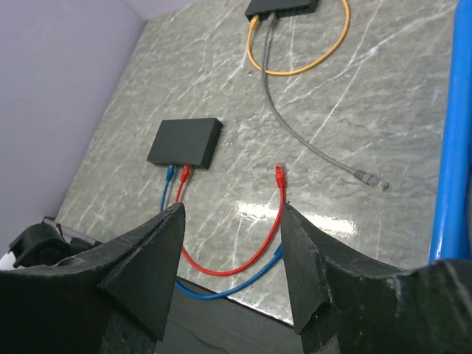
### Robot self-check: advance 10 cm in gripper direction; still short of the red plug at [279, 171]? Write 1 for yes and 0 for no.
1

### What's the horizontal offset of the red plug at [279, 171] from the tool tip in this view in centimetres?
6.3 cm right

